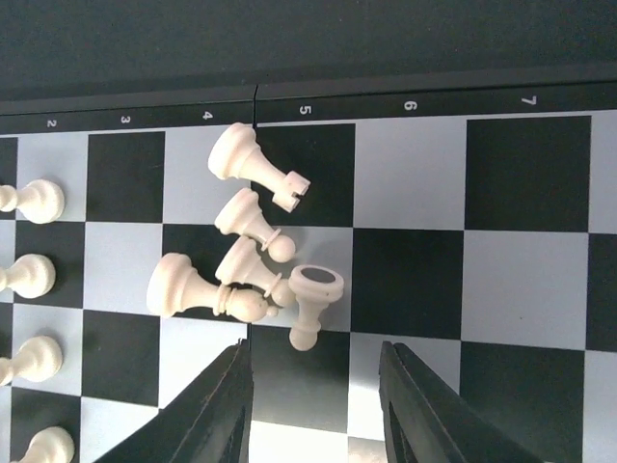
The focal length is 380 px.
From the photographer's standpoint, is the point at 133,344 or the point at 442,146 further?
the point at 133,344

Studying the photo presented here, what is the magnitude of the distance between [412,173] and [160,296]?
0.081 m

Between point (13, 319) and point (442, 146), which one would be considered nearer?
point (442, 146)

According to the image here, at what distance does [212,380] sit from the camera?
0.233 feet

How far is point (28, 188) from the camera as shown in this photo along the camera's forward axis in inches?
5.09

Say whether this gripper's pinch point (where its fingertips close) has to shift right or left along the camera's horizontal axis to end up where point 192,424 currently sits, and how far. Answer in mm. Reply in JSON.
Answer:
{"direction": "left", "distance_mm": 20}

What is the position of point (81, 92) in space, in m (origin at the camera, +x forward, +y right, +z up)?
(0.153, -0.091, 0.057)

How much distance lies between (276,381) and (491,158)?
0.092 meters

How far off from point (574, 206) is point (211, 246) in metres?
0.106

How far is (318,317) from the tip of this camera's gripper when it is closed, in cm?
2.1

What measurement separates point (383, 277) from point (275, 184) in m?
0.042

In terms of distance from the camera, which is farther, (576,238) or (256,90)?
(256,90)

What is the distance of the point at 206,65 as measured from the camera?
0.140 m

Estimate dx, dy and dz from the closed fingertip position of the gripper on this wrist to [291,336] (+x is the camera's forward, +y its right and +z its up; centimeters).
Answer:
(1.7, -0.7, 0.3)

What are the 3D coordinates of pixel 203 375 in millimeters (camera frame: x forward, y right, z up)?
(73, -20, -28)

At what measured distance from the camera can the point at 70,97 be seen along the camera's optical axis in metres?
0.140

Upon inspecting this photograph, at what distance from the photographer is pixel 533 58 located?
4.57 inches

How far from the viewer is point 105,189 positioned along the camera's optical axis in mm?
133

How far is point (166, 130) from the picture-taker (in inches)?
5.03

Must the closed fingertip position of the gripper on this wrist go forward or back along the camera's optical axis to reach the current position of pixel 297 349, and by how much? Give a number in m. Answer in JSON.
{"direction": "forward", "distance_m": 0.021}

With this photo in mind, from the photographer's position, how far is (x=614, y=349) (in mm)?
98

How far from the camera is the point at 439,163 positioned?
4.26 inches

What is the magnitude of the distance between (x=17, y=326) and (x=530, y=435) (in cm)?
17.6

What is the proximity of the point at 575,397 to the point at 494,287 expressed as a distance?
0.035 meters

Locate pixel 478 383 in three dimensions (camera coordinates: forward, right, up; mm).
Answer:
(105, 49, -42)
